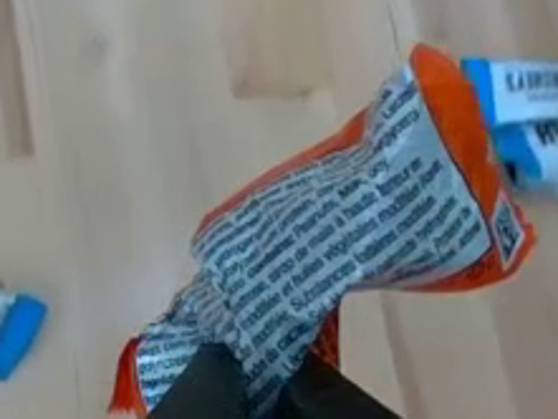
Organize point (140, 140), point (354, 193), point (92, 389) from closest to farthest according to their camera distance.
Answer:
point (354, 193) → point (92, 389) → point (140, 140)

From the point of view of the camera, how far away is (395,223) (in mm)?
96

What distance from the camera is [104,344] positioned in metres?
0.32

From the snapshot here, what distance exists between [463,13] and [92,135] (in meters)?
0.18

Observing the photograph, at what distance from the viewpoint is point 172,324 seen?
0.11 meters

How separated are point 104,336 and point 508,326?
169mm

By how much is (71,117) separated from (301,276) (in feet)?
0.86

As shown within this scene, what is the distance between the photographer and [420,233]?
97 mm

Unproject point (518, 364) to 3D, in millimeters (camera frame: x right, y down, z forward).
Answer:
(99, 65, 353)

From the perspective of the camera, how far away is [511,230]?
109mm

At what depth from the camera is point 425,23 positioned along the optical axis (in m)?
0.38

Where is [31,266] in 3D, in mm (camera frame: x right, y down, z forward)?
(-101, 23, 321)

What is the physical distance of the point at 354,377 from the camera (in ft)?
1.11

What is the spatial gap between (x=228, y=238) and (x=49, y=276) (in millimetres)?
236

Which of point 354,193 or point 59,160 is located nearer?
point 354,193

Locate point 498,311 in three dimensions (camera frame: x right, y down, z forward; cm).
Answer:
(9.1, 4.4, 35.7)

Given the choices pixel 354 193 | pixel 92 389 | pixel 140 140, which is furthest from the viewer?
pixel 140 140

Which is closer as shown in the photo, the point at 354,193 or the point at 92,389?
the point at 354,193

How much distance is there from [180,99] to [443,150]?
10.35 inches

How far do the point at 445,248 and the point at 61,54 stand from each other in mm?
280

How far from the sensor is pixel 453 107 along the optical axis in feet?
0.33

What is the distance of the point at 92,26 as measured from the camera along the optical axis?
1.152 feet
